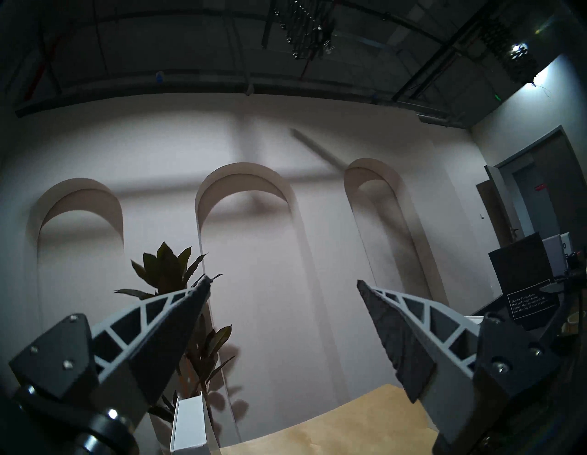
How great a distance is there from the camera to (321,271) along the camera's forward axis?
1701 mm

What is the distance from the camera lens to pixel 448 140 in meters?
3.275

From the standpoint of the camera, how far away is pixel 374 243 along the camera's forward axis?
2161 millimetres

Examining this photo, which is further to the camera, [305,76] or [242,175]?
[305,76]

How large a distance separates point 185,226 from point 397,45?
201.82 inches

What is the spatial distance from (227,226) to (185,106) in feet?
3.723

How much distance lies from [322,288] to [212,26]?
12.037 feet

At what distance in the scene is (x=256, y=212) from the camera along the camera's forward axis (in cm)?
191.1

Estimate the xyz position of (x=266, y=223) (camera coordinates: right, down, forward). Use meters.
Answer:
(-0.182, -0.018, 1.904)

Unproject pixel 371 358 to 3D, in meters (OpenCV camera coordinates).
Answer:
(0.635, 1.005, 1.585)

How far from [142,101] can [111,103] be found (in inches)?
10.78

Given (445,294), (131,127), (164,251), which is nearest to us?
(164,251)

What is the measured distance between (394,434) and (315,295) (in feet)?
4.372

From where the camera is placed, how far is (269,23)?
135.3 centimetres

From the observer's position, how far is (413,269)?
218.6 cm

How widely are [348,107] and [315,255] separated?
1802 millimetres

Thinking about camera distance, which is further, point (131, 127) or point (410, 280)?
point (410, 280)

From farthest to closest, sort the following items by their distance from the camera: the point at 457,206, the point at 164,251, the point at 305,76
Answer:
the point at 305,76, the point at 457,206, the point at 164,251

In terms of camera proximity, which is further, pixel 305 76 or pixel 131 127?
pixel 305 76

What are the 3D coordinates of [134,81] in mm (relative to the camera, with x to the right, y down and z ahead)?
(-1390, -1311, 1723)

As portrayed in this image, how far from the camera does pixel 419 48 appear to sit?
3.744 meters

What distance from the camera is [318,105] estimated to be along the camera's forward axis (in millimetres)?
2308

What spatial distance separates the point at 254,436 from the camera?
53.07 inches
